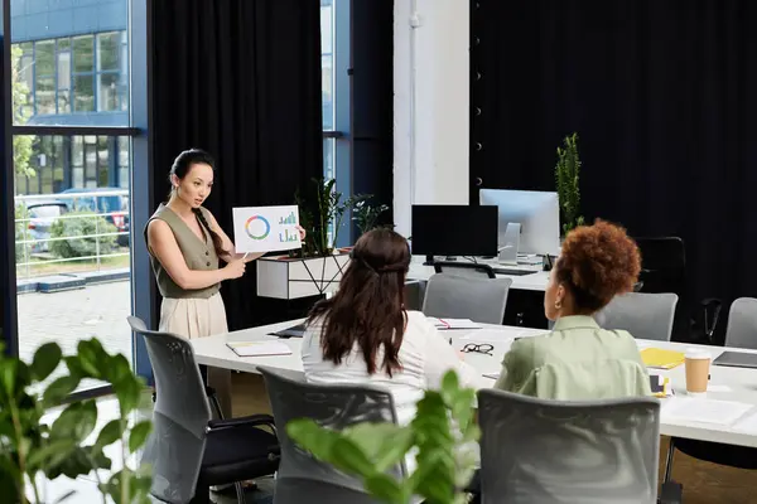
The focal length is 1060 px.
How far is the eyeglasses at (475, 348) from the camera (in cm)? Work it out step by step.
Edges: (462, 347), (493, 349)
Real span ≈ 11.8 cm
Span in pixels = √((493 - 462)² + (349 - 347)²) = 31 px
Distance = focal length · real span / span in pixels = 1060 · 11.8 / 31 = 403.5 cm
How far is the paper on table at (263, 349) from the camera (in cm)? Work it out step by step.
Edges: (231, 349), (289, 347)
Real span ≈ 22.3 cm
Span in pixels = √((289 - 231)² + (349 - 347)²) = 58 px
Distance = focal length · real span / span in pixels = 1060 · 22.3 / 58 = 407.6 cm
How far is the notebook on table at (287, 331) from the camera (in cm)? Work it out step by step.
Edges: (271, 335), (305, 324)
Real span ≈ 14.8 cm
Span in pixels = √((305 - 271)² + (335 - 324)²) = 36 px
Distance = focal length · real span / span in pixels = 1060 · 14.8 / 36 = 435.8 cm
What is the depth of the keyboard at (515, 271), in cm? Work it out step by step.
Edges: (492, 269), (539, 270)
Real span ≈ 28.4 cm
Span in pixels = √((539 - 492)² + (270 - 269)²) = 47 px
Distance = focal length · real span / span in pixels = 1060 · 28.4 / 47 = 640.5 cm
